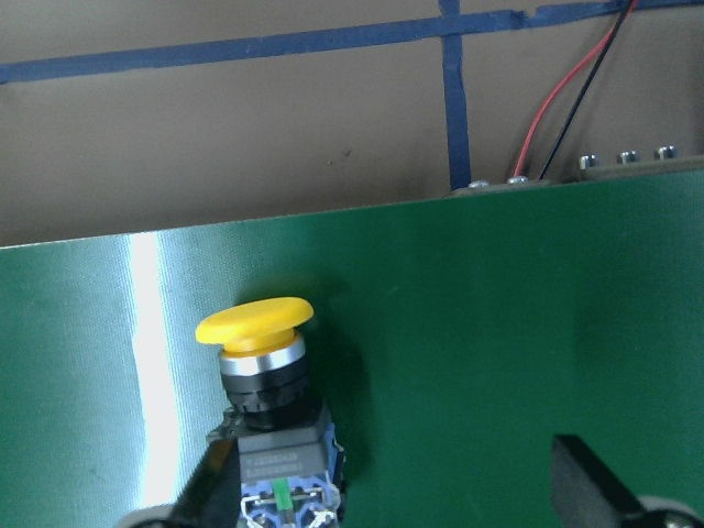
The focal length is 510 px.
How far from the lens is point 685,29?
0.811 feet

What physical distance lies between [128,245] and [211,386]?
0.204ft

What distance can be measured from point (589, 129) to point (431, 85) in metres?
0.080

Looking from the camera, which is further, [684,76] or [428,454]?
[684,76]

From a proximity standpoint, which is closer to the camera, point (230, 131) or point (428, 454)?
point (428, 454)

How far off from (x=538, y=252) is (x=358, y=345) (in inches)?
2.96

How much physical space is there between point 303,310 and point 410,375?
0.158 feet

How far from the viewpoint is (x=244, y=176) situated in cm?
26.0

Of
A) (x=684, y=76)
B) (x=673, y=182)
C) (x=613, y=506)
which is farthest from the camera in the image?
(x=684, y=76)

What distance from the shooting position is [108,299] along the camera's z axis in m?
0.196

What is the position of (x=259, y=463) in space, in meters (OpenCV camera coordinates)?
(-0.031, 0.066, 0.169)

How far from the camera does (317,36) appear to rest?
0.255 meters

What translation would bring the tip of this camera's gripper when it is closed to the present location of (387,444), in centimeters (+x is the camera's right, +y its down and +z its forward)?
(0.1, 1.1, 3.4)

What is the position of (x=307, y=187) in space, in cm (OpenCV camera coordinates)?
(-2.4, -3.9, 25.9)

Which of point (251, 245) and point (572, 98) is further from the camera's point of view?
point (572, 98)

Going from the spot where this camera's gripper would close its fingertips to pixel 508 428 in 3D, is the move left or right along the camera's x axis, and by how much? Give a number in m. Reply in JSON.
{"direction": "right", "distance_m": 0.046}

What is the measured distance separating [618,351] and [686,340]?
0.082ft

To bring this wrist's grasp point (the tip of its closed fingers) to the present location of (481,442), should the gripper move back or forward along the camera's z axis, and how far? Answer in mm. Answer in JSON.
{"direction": "forward", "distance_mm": 32}

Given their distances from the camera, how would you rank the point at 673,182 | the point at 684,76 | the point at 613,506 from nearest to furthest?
1. the point at 613,506
2. the point at 673,182
3. the point at 684,76

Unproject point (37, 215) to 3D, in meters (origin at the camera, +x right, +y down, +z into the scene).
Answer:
(-0.165, -0.026, 0.266)

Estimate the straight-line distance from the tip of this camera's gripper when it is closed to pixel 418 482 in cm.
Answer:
4.3

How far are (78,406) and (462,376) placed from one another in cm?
14.9

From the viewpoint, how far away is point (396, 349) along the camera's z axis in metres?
0.193

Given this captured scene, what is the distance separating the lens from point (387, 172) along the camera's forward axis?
0.257 meters

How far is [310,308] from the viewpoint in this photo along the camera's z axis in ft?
0.612

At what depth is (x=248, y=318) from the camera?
17.4cm

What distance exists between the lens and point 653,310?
18.8 centimetres
